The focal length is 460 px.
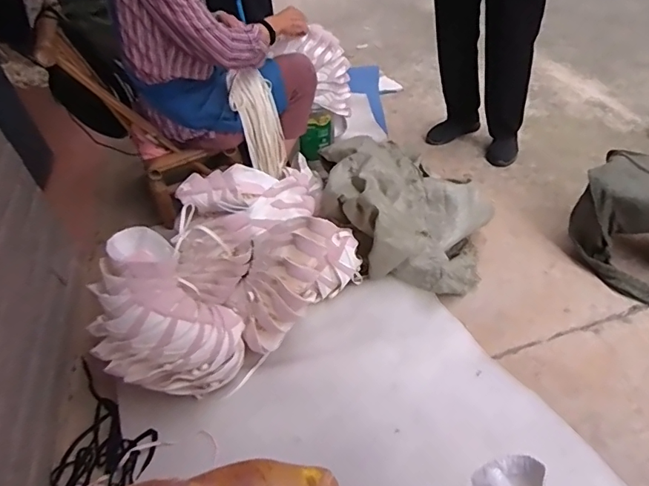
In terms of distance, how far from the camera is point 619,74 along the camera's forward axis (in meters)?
2.20

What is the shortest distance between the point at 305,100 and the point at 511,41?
738mm

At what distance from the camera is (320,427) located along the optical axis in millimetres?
984

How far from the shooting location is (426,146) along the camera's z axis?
1.78 meters

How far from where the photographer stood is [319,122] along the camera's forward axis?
1545 mm

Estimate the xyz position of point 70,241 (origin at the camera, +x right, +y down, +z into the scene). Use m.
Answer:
(-0.690, -0.003, 1.276)

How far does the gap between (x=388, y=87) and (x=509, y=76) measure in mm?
727

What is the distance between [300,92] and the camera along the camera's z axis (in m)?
1.33

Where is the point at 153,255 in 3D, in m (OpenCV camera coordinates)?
(-0.385, 0.028, 1.046)

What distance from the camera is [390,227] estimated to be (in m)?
1.05

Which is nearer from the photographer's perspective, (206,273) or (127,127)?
(206,273)

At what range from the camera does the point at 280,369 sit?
1.06 m

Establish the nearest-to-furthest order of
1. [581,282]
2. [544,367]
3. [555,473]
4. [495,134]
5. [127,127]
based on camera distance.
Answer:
[555,473]
[544,367]
[581,282]
[127,127]
[495,134]

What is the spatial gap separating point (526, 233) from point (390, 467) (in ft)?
2.82

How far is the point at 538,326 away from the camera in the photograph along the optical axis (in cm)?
113.9

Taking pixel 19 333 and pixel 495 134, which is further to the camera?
pixel 495 134

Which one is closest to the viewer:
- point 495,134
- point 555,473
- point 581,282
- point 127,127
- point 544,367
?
point 555,473

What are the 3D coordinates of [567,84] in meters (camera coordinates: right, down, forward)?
(1.151, -0.752, 2.119)

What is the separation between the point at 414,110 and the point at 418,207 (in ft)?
3.19

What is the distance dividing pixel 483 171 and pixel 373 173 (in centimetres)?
68.8

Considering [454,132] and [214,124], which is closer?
[214,124]

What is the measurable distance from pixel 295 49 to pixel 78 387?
1089mm

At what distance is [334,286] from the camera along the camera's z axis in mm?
1148
